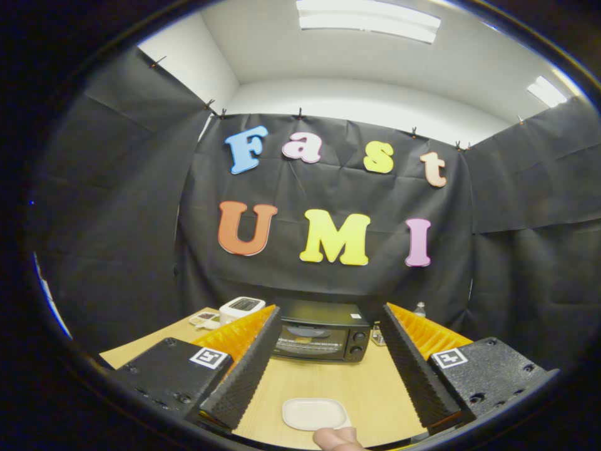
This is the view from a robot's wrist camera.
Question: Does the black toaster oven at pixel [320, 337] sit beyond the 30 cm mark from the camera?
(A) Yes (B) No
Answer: A

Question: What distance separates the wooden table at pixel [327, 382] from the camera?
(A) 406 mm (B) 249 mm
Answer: A

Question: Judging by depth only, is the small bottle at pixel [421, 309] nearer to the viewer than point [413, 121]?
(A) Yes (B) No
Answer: A

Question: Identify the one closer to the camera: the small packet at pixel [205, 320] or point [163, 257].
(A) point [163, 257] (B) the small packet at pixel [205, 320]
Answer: B

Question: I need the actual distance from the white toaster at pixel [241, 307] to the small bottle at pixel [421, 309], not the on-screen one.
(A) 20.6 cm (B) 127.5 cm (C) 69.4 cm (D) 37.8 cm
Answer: C

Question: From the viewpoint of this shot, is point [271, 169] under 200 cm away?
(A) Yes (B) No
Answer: A

